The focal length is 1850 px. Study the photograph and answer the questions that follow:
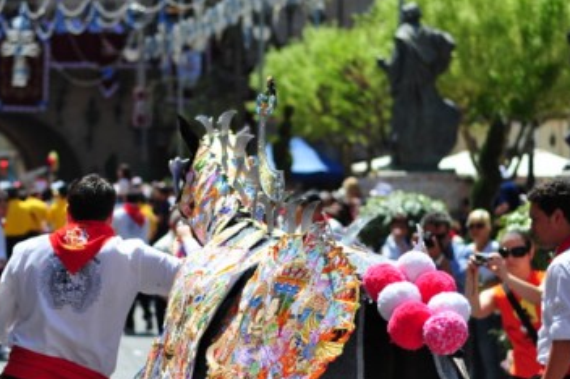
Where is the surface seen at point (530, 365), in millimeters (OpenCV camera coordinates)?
(1222, 878, 9320)

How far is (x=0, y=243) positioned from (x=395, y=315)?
1588 centimetres

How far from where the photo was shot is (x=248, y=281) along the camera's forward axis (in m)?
7.02

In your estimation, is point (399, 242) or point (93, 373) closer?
point (93, 373)

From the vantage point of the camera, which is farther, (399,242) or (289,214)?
(399,242)

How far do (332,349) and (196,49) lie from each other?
41765 millimetres

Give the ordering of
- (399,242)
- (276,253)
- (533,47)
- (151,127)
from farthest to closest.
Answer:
(151,127)
(533,47)
(399,242)
(276,253)

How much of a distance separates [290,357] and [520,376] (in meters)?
3.10

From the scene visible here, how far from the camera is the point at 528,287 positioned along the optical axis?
8.99m

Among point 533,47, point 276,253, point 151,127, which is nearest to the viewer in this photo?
point 276,253

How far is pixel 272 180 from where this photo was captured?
812 centimetres

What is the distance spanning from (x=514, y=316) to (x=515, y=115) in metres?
31.7

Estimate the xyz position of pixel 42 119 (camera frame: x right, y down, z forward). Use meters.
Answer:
(-7.99, -2.33, 60.90)

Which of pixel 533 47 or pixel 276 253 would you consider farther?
pixel 533 47

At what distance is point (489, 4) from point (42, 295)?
112 feet

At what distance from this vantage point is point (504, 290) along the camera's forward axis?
9953mm

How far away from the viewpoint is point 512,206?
57.4ft

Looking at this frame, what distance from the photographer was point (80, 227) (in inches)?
300

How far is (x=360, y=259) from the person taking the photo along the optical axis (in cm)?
688

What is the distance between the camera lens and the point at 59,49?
58.8m

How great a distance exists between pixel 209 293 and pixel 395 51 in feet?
61.3

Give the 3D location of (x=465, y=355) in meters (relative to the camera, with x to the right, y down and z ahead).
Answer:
(1.49, 1.38, 15.42)

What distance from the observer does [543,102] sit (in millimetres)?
41002
